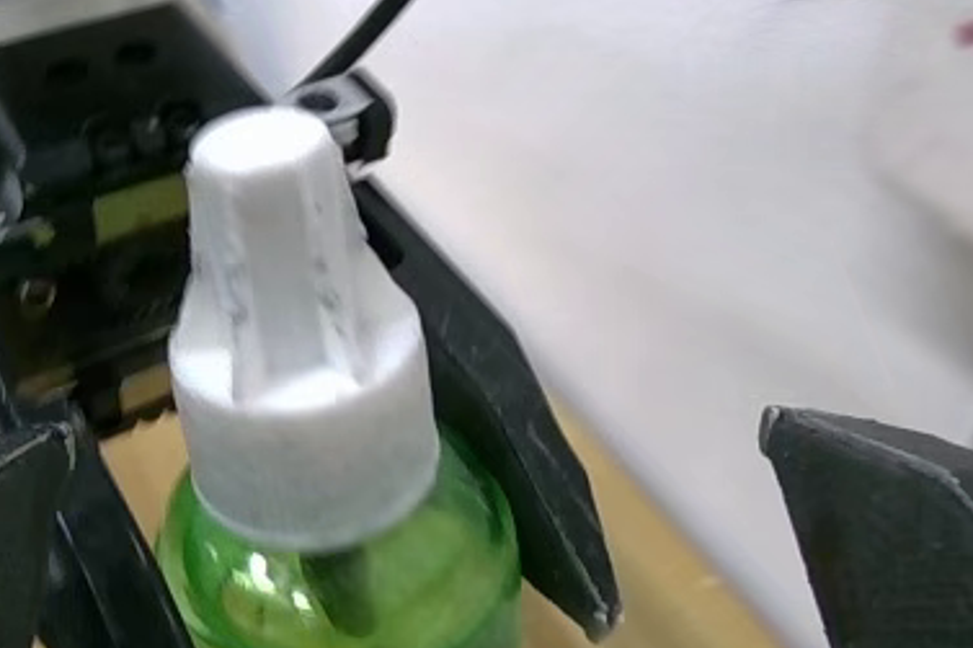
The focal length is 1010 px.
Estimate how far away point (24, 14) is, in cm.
14.4
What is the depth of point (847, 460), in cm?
8.9
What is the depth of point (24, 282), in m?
0.142
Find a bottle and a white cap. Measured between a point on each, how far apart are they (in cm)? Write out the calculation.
Bottle: pixel (339, 551), depth ≈ 10.5 cm
White cap: pixel (298, 352), depth ≈ 9.6 cm
Difference across the image ≈ 2.1 cm
Depth difference = 10.5 - 9.6 = 0.9 cm
Total distance = √(difference across the image² + depth difference²) = √(2.1² + 0.9²) = 2.3 cm
